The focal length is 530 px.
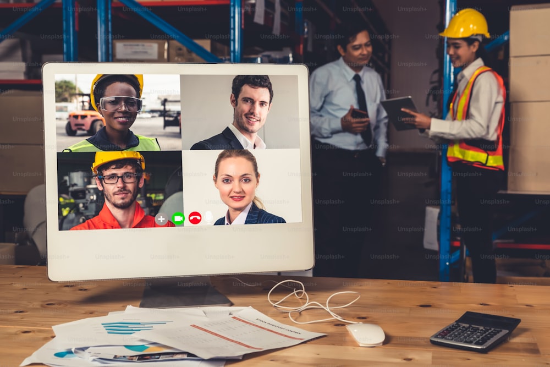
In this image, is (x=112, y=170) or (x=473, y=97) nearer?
(x=112, y=170)

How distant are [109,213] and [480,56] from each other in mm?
2380

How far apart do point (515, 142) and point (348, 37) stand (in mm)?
1149

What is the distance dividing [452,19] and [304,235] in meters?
2.21

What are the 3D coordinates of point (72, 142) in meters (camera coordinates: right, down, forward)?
(-0.43, -0.09, 1.15)

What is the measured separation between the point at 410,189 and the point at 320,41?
13.6ft

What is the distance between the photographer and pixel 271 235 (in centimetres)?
121

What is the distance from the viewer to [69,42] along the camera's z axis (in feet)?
8.59

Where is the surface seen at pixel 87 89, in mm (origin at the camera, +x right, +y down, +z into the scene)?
(-407, -202, 1156)

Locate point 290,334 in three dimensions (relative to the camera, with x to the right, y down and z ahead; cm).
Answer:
(3, 29, 101)

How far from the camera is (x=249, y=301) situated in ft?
4.03

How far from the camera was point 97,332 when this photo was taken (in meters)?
1.00

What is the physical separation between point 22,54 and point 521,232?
11.2 ft

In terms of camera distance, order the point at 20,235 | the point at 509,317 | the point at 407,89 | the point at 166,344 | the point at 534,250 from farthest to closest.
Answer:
the point at 407,89, the point at 534,250, the point at 20,235, the point at 509,317, the point at 166,344

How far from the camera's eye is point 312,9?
4.45m

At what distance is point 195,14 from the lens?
313 centimetres

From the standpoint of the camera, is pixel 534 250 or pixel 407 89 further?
pixel 407 89

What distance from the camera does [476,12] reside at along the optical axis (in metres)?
2.93

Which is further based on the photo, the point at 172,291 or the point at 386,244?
the point at 386,244

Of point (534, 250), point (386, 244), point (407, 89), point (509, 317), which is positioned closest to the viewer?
point (509, 317)

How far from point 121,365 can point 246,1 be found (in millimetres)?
2588

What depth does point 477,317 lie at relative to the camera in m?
1.07

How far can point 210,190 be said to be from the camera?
1178 millimetres
